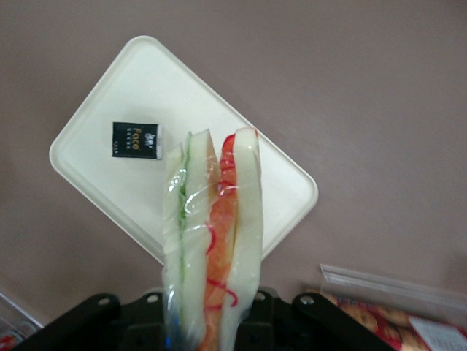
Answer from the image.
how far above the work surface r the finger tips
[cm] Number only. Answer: 30
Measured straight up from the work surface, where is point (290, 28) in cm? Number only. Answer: 0
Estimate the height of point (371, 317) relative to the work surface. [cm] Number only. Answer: 7
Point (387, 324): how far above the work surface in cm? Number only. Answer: 8
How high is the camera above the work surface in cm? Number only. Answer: 45
